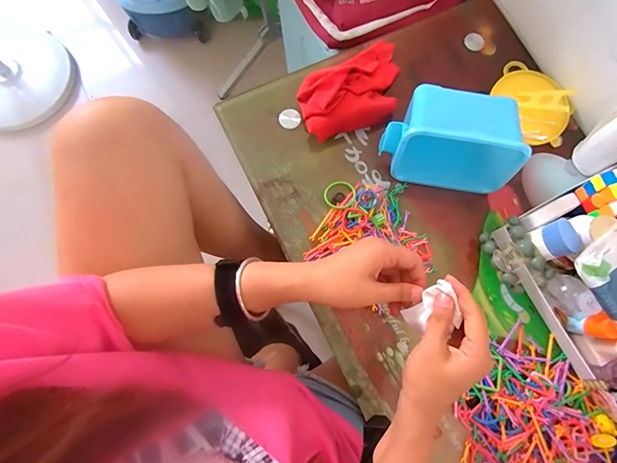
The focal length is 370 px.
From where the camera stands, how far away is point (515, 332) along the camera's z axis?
1.671 ft

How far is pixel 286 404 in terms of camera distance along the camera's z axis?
0.413m

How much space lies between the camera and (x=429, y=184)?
1.864 feet

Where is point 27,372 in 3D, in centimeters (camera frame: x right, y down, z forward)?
(-17.3, 8.8, 24.9)

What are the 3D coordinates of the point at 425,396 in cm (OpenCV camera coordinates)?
(10.5, 14.8, 32.5)

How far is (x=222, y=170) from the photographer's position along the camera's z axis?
1.505 meters

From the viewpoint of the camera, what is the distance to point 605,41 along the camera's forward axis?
1.596 feet

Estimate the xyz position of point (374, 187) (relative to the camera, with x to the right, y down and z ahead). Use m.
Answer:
(0.104, -0.068, 0.569)

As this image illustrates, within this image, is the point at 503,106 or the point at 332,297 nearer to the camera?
the point at 332,297

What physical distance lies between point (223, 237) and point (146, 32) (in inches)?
47.73

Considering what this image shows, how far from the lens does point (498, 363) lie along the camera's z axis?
0.488 m

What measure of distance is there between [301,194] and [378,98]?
0.191m

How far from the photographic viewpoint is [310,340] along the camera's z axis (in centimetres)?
114.5

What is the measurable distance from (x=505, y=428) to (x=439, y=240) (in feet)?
0.871

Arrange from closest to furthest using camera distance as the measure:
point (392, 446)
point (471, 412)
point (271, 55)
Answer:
point (392, 446)
point (471, 412)
point (271, 55)

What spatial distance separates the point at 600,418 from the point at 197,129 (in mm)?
1360

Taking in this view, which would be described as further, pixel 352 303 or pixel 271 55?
pixel 271 55

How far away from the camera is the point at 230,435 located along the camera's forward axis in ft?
1.215

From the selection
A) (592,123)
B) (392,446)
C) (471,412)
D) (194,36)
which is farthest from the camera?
(194,36)

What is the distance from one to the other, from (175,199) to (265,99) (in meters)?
0.246

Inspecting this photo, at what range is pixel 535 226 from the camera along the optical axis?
18.65 inches

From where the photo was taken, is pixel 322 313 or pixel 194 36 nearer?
pixel 322 313

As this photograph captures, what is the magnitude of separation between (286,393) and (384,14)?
644 millimetres
